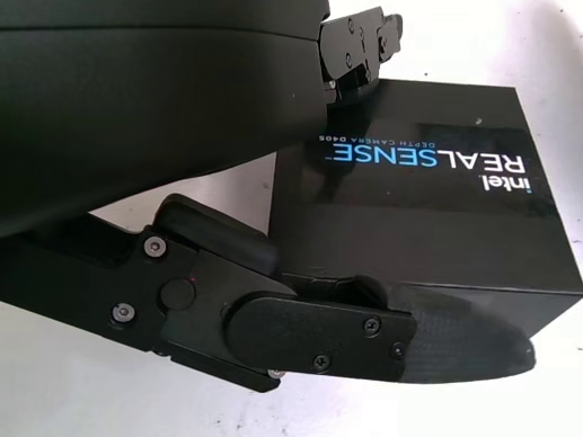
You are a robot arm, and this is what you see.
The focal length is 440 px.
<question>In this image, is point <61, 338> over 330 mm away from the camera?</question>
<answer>nope</answer>
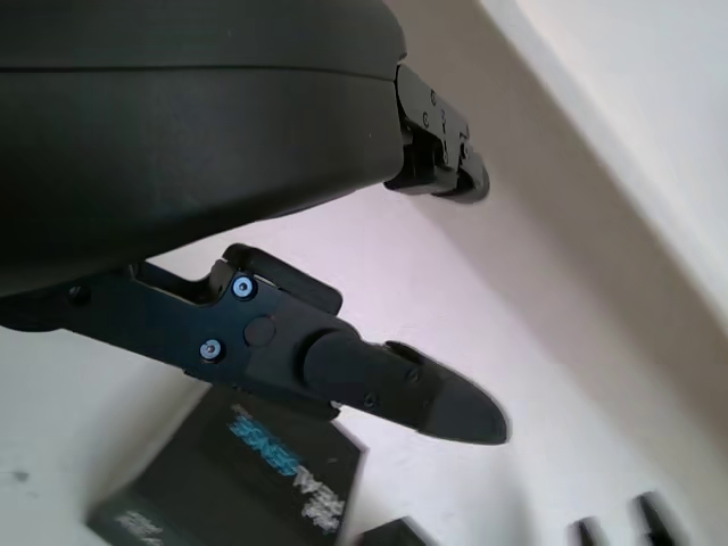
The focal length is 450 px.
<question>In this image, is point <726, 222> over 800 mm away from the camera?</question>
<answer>nope</answer>
